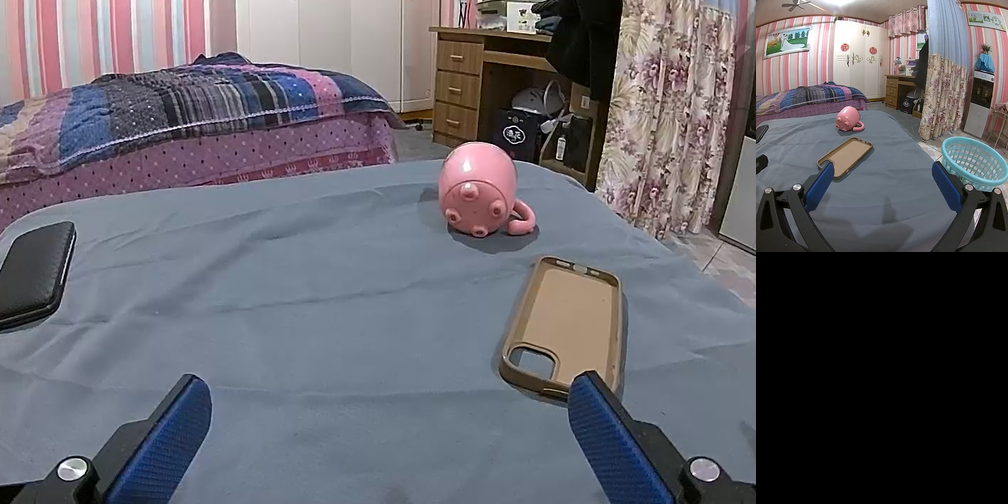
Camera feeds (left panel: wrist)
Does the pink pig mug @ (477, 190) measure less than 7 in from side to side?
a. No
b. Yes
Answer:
b
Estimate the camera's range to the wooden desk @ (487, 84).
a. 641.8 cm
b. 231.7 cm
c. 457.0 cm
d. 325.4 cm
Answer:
b
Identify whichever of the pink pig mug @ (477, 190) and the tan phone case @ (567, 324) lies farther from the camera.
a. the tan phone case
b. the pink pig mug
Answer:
b
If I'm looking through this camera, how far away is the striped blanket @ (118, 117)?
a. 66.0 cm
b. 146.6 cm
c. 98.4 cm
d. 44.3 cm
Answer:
c
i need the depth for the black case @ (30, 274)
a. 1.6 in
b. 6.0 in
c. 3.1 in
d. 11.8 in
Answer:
d
